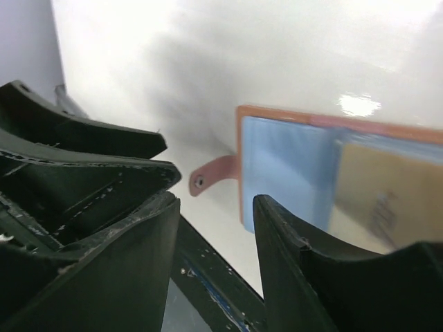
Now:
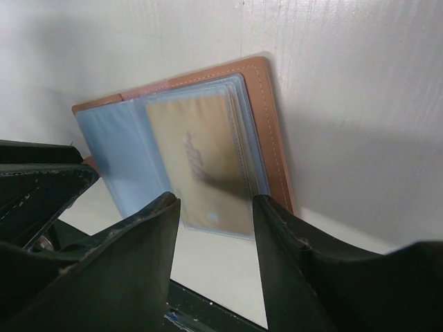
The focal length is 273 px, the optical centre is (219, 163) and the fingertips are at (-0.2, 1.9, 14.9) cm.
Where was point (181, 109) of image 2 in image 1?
[397, 166]
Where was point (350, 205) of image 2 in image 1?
out of view
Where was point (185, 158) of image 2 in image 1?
[368, 212]
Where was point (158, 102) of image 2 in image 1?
[368, 146]
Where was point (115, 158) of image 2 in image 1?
[268, 172]
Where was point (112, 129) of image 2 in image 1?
[280, 146]
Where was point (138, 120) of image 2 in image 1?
[323, 150]
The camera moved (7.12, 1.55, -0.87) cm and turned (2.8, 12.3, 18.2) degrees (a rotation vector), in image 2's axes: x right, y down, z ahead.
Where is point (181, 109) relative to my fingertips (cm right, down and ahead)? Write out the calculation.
Match in image 1: (397, 166)
Lens distortion: small
With the camera's turn undone = (397, 166) rotated by (-2.8, -12.3, -18.2) degrees = (318, 137)
Disparity in x = 318 - 181 = 137 px
Pixels from centre = 318 - 219 = 99 px
Depth = (focal length * move right - pixels from centre * move ahead) / disparity = (273 * 7.12 - 99 * (-0.87)) / 137 = (1943.76 - (-86.13)) / 137 = 2029.89 / 137 = 14.8 cm
Right of the camera = (x - centre x) * depth / focal length = (181 - 219) * 14.8 / 273 = -2.1 cm
Down from the camera = (y - centre y) * depth / focal length = (109 - 163) * 14.8 / 273 = -2.9 cm
From the fingertips = (right, down, depth) - fingertips = (-2.1, -2.9, 14.8) - (-0.2, 1.9, 14.9) = (-1.9, -4.8, -0.1) cm
Between the fingers? no
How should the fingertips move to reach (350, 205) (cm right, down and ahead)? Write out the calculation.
Match in image 1: out of view, so can't triangulate
Estimated depth: about 13.6 cm
Right of the camera = (x - centre x) * depth / focal length = (350 - 219) * 13.6 / 273 = 6.5 cm
Down from the camera = (y - centre y) * depth / focal length = (205 - 163) * 13.6 / 273 = 2.1 cm
From the fingertips = (right, down, depth) - fingertips = (6.5, 2.1, 13.6) - (-0.2, 1.9, 14.9) = (6.7, 0.2, -1.3) cm
Between the fingers? no
